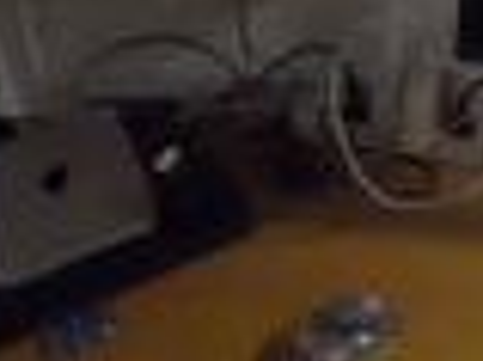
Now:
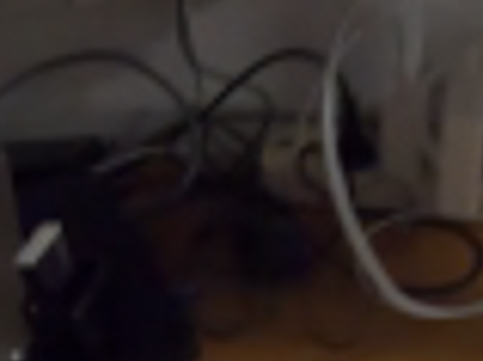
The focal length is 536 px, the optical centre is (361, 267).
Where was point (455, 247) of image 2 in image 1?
[415, 171]
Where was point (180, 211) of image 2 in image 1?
[237, 148]
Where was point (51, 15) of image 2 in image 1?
[135, 7]
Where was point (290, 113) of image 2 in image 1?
[313, 85]
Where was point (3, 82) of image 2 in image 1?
[92, 54]
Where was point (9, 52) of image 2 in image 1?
[98, 31]
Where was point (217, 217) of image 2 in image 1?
[262, 152]
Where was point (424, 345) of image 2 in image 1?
[390, 227]
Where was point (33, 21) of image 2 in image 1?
[120, 10]
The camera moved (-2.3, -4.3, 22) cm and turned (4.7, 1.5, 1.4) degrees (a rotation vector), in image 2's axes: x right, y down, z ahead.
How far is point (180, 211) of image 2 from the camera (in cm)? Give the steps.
In image 1: (237, 148)
Lens distortion: too large to triangulate
Estimated depth ≈ 42.8 cm
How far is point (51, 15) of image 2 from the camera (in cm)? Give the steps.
In image 1: (135, 7)
Lens distortion: too large to triangulate
Estimated depth ≈ 43.6 cm
